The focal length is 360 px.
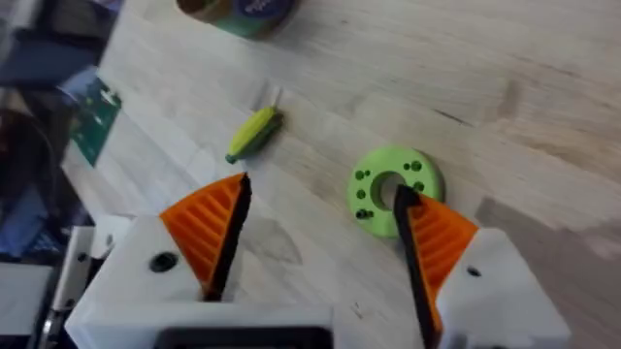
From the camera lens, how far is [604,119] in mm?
258

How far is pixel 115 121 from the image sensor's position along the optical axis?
2.367ft

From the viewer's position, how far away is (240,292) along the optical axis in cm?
44.7

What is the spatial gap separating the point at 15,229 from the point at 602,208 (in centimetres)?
108.7

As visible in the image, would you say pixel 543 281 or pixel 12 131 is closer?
pixel 543 281

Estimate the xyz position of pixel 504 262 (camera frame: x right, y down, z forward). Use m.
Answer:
(0.084, 0.042, 0.158)

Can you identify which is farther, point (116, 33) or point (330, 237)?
point (116, 33)

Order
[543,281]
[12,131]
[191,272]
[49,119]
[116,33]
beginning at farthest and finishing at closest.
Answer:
[12,131]
[49,119]
[116,33]
[543,281]
[191,272]

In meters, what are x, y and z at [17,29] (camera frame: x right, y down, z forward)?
(-0.869, -0.409, 1.038)

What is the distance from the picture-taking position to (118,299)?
119mm

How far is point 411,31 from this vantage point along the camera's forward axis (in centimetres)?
35.9

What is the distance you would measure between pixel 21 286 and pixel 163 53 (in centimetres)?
47.0

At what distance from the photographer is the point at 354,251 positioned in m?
0.363

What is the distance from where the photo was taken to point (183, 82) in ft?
1.955

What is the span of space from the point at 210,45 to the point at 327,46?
24.1 centimetres

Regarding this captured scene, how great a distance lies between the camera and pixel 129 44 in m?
0.748

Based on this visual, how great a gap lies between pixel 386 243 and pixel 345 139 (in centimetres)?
12.0

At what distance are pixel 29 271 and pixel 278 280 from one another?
0.773 ft

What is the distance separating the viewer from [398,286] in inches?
13.05

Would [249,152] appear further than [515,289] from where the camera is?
Yes

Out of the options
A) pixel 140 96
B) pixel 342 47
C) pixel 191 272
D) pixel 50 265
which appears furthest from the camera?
pixel 140 96

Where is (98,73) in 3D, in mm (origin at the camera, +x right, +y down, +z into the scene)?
(-495, -220, 812)

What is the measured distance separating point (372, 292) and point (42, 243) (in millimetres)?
764
